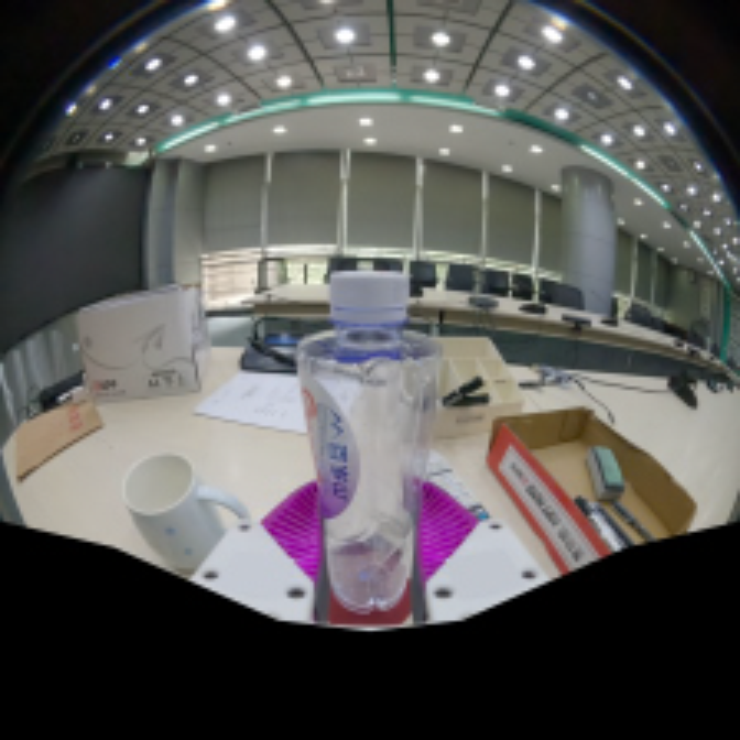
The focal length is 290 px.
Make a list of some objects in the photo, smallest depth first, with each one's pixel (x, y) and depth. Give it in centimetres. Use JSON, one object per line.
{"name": "white mug", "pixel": [206, 523], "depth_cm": 19.3}
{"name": "open cardboard box", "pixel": [540, 457], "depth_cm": 38.9}
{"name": "white paper sheet", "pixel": [262, 401], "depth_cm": 52.5}
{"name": "beige organizer tray", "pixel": [464, 358], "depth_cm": 56.5}
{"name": "black office chair", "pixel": [460, 275], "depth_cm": 463.3}
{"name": "black office chair", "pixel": [421, 272], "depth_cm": 482.6}
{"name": "black office chair", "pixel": [497, 282], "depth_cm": 487.0}
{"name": "black office chair", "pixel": [523, 285], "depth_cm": 507.2}
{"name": "black office chair", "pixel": [550, 292], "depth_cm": 508.8}

